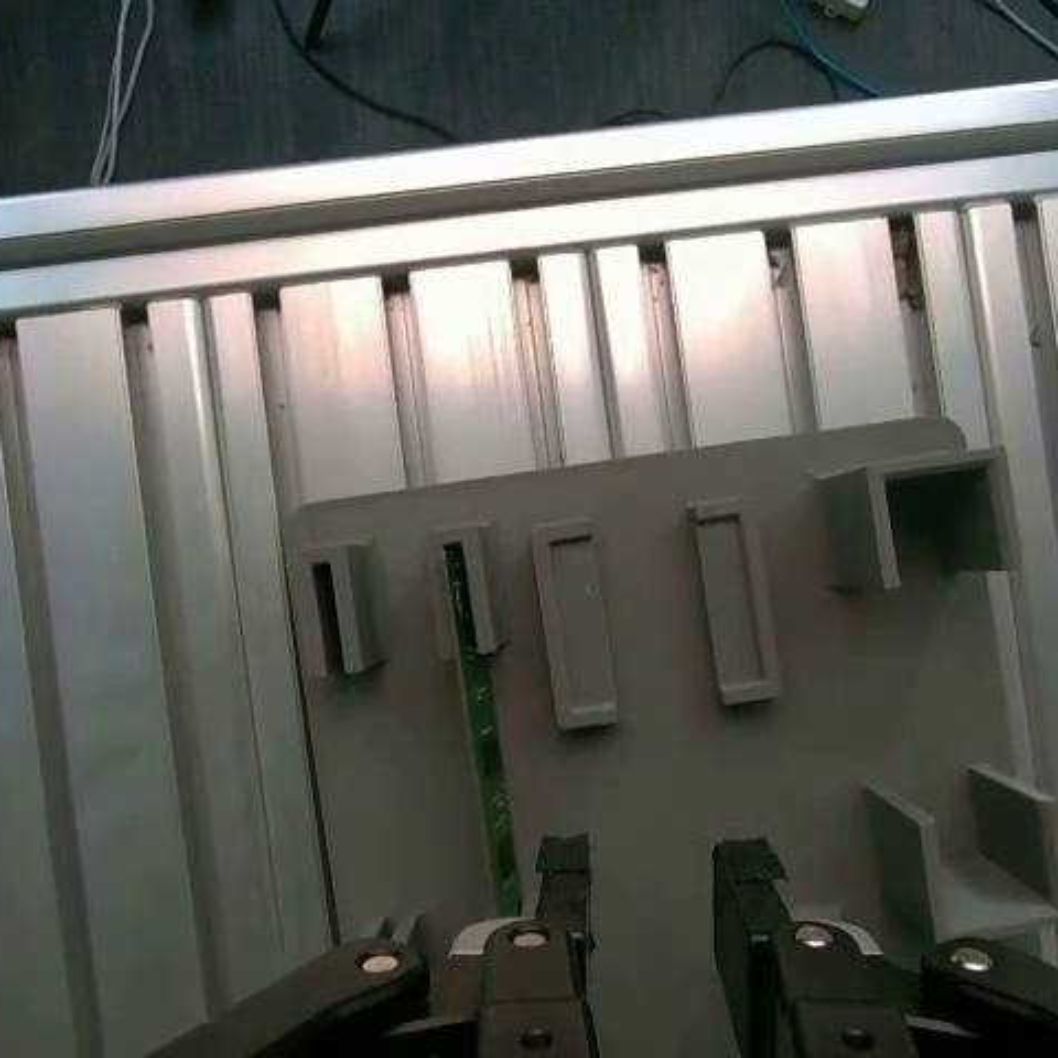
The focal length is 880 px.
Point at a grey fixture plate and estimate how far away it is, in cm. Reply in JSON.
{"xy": [779, 774], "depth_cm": 25.9}
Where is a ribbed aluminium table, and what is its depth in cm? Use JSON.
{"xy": [120, 660], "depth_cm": 26.0}
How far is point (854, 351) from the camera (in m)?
0.271
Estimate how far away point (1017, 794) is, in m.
0.235
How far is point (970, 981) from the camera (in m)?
0.101
